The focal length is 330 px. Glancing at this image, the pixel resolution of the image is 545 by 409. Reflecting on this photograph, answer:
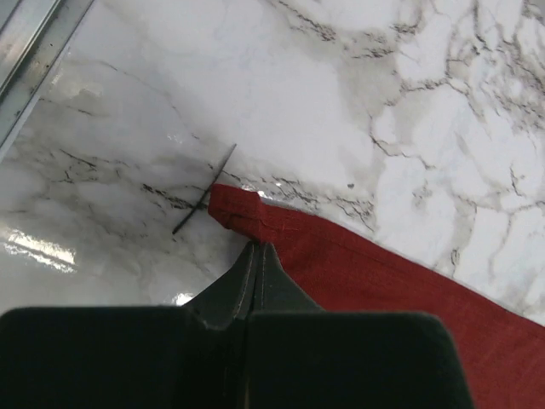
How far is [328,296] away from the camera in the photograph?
0.19 metres

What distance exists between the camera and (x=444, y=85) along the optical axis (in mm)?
192

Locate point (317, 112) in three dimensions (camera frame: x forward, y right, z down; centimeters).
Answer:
(16.6, 2.1, -4.8)

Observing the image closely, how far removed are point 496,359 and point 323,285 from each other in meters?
0.20

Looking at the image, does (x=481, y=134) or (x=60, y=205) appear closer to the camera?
(x=60, y=205)

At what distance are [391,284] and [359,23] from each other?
15.1 centimetres

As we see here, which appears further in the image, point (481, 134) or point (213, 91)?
point (481, 134)

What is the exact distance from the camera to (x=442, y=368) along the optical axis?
0.03 metres

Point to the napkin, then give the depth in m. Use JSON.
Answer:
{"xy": [366, 277], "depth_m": 0.201}

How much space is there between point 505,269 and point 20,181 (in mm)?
316

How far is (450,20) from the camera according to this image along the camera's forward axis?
0.18m

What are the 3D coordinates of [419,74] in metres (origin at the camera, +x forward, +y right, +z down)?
(0.184, 0.080, -0.074)

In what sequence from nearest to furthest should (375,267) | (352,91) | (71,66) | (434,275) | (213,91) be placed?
1. (71,66)
2. (213,91)
3. (352,91)
4. (375,267)
5. (434,275)

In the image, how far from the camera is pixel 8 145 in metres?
0.12

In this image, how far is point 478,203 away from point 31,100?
0.845ft

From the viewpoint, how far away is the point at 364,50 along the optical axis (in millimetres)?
168

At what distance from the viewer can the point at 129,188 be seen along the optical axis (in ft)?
0.47

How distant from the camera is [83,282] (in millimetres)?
145
